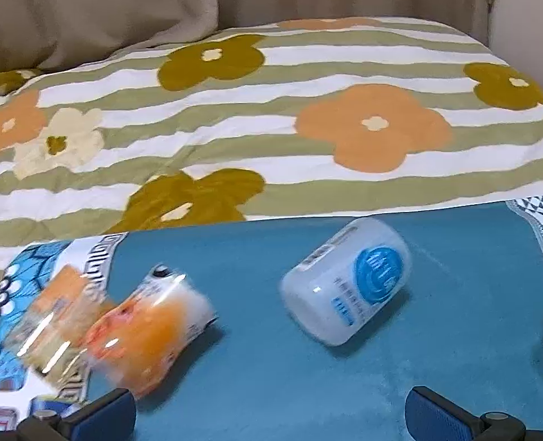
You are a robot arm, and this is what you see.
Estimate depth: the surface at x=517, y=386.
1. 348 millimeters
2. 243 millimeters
2.
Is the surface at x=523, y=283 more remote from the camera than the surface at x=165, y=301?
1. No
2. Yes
2.
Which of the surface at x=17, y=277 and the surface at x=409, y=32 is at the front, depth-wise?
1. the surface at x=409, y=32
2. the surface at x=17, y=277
2.
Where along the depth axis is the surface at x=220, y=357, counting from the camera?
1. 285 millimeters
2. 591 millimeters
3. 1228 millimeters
1.
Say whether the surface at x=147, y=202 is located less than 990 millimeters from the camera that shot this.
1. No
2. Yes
2.
